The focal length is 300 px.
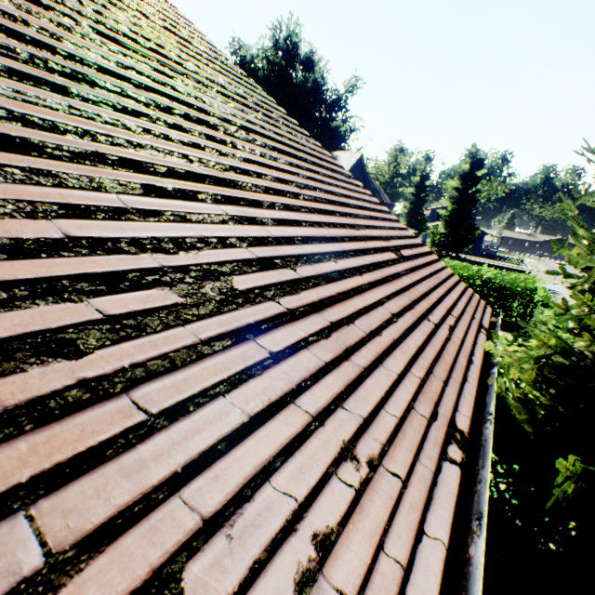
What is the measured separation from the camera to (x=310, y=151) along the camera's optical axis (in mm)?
4414

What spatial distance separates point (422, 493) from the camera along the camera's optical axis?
1.74 meters

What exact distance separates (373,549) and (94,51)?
350 centimetres

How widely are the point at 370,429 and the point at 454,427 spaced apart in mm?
1130

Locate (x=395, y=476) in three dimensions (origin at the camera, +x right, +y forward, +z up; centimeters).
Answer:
(55, 167, -101)

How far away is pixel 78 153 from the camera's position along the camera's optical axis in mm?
1511

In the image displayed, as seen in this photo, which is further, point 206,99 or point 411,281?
point 411,281

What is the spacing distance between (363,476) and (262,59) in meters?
55.9

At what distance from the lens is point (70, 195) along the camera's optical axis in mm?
1342

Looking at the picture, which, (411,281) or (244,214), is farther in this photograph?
(411,281)

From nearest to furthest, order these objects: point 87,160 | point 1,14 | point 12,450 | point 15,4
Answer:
point 12,450, point 87,160, point 1,14, point 15,4

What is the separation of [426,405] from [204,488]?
1.89m

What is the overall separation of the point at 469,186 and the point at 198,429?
166 feet

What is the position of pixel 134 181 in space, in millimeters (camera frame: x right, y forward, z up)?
(-908, 1656, 644)

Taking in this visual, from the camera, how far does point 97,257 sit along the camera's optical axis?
1.26 m

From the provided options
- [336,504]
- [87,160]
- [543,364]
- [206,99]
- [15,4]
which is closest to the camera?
[336,504]

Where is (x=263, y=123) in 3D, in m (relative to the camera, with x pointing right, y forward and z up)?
(-0.42, 3.72, 2.18)

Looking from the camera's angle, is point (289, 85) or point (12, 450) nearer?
point (12, 450)

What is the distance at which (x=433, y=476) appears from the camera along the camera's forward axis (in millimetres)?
1899

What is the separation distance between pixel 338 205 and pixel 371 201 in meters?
1.58

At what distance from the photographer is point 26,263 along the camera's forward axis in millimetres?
1067

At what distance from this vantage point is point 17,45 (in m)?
1.67

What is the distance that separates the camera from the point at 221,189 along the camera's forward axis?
86.7 inches
